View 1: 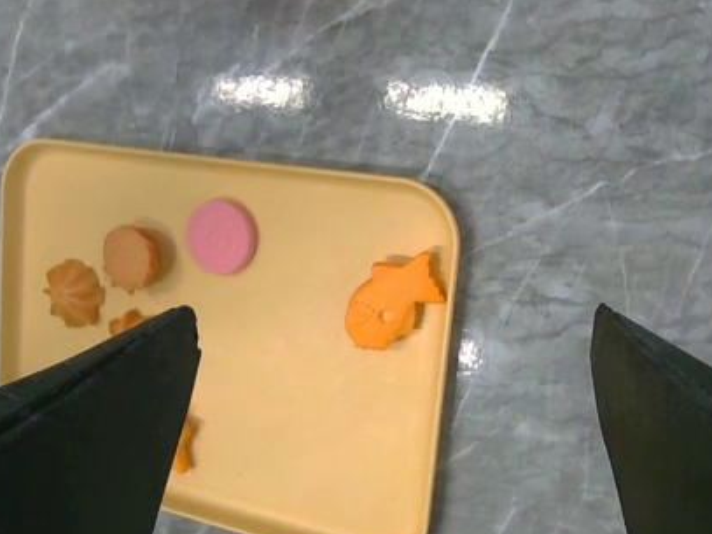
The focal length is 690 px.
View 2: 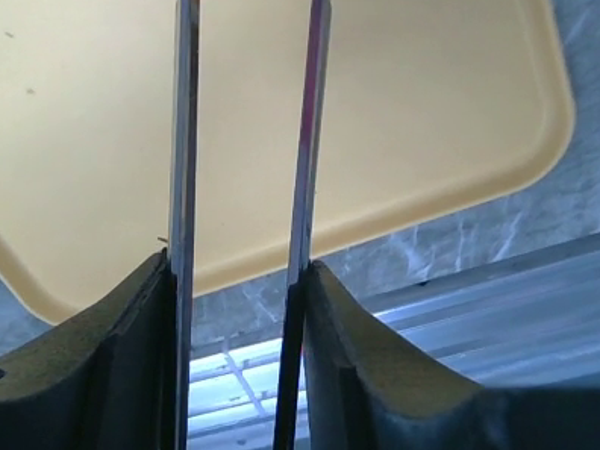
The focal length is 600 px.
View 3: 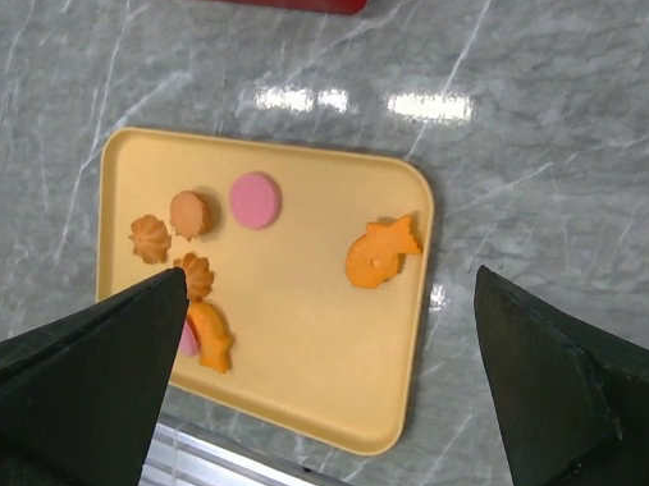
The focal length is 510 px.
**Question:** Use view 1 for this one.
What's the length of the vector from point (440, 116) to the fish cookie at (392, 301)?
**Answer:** 101 millimetres

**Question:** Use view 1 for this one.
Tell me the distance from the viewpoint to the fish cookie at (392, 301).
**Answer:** 363 millimetres

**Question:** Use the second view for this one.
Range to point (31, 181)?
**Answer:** 304 millimetres

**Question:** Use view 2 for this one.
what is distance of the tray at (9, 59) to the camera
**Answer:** 269 millimetres

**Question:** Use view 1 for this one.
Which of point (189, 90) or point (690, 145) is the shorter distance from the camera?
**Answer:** Point (690, 145)

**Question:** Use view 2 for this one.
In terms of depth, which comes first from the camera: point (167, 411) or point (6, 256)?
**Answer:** Point (167, 411)

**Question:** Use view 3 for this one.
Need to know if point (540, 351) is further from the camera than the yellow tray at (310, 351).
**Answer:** No

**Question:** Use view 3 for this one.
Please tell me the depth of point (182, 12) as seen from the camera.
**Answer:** 415 millimetres

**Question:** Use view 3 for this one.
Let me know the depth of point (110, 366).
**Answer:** 106 millimetres

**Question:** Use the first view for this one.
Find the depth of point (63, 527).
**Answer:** 99 millimetres

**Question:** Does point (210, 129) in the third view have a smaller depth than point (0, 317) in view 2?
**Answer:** No

